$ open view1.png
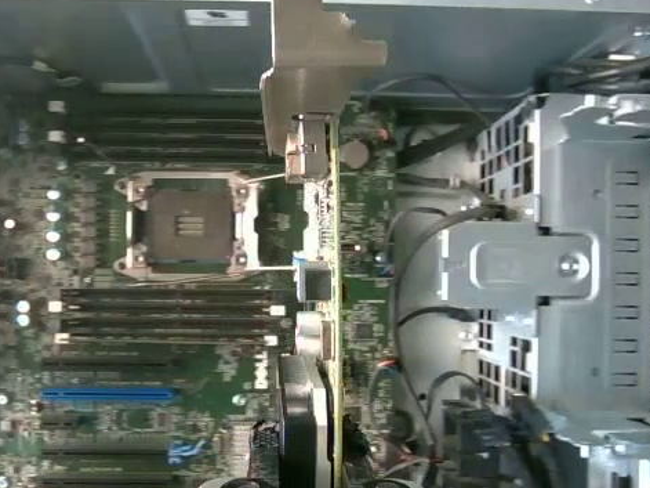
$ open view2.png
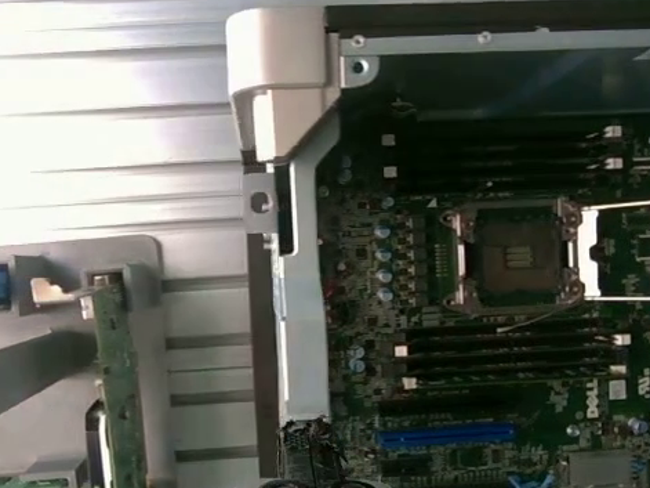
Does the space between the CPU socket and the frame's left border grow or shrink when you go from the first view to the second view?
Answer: grow
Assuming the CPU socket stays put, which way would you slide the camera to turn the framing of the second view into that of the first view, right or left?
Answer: right
